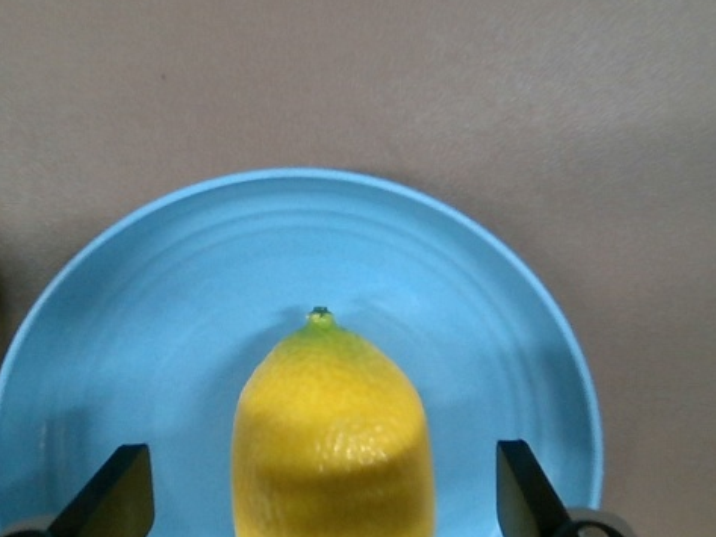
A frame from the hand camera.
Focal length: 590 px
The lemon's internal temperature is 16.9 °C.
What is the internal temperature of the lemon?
16.9 °C

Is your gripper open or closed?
My gripper is open, with its two fingers apart.

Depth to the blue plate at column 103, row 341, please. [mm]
187 mm

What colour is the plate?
The plate is blue.

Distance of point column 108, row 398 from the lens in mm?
191 mm

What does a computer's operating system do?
It manages the computer's hardware and lets programs run on it.

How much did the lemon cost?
I can't tell the lemon's price from a photo.

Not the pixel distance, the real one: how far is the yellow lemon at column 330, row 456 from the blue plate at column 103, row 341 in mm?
86 mm

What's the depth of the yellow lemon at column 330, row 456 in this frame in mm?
148 mm

